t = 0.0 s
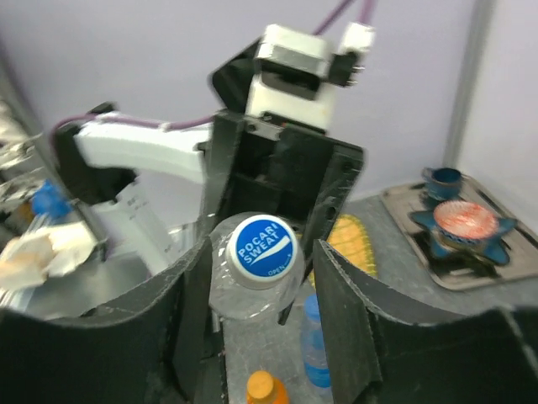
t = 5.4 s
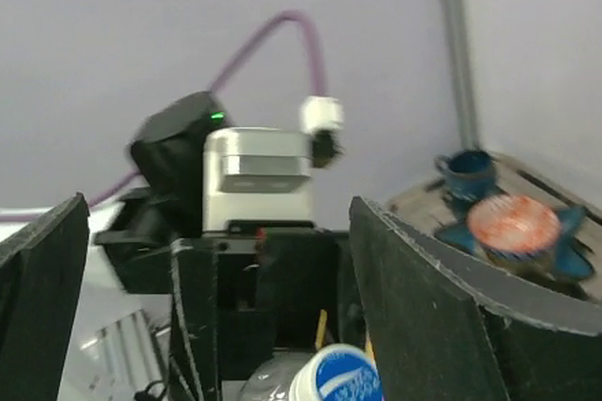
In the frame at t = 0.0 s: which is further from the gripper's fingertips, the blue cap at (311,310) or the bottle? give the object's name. the blue cap
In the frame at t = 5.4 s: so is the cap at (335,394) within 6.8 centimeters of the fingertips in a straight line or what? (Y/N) N
